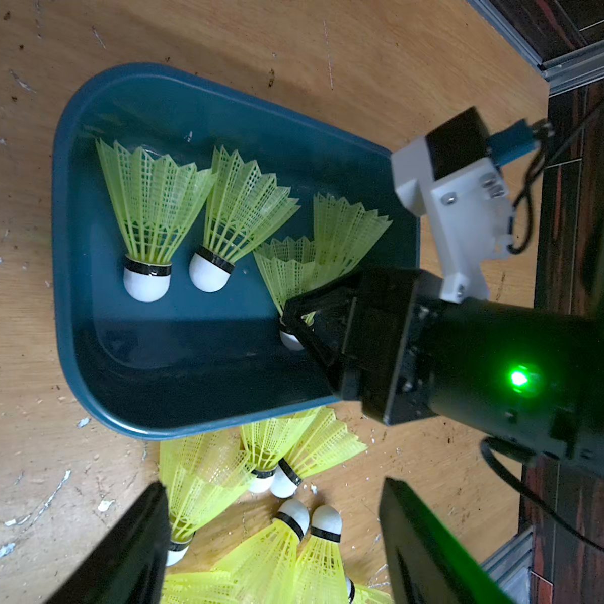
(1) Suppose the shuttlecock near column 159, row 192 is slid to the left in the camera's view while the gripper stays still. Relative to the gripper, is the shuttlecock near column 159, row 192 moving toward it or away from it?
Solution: Away from it
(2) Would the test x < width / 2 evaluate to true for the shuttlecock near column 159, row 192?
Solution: Yes
